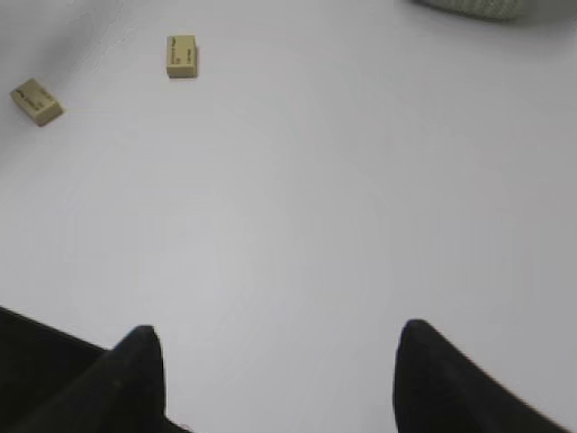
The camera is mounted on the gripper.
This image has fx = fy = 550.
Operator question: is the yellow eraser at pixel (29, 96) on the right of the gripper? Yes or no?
no

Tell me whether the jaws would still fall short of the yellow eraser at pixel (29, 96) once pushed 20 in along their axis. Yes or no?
no

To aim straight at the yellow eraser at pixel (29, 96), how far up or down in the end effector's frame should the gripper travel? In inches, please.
up 0.3 in

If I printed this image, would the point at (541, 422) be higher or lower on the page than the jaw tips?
lower

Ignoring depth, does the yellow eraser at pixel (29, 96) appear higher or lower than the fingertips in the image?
higher

